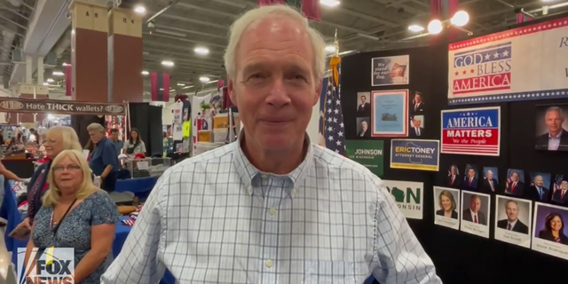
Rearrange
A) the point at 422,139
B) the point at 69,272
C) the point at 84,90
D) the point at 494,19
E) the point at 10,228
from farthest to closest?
the point at 494,19
the point at 84,90
the point at 10,228
the point at 422,139
the point at 69,272

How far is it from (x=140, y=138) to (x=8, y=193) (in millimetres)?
2635

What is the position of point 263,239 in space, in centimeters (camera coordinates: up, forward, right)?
(-24, 92, -5)

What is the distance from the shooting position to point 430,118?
2658 mm

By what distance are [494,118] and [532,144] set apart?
261mm

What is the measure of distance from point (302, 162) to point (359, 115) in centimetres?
216

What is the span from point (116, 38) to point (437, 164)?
645cm

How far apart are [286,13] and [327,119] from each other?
2.13m

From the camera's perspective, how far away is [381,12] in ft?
29.3

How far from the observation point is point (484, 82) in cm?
234

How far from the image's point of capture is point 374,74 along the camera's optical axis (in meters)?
2.92

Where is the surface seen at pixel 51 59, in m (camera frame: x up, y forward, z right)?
(2.97, 13.68, -8.41)

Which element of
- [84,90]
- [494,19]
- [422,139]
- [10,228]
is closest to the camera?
[422,139]

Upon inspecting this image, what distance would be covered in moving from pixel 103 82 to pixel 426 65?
6087 millimetres

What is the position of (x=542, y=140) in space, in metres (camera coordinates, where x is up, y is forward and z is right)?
(0.01, 2.06, 1.41)

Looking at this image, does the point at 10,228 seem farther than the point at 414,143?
Yes

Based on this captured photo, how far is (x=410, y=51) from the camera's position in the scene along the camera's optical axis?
9.07 feet

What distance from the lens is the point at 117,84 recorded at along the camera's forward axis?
7148mm

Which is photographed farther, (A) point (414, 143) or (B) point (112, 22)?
(B) point (112, 22)

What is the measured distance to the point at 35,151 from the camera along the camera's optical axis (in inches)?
330

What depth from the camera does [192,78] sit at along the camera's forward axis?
2019 centimetres

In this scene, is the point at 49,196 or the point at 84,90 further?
the point at 84,90

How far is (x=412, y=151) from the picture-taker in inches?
109
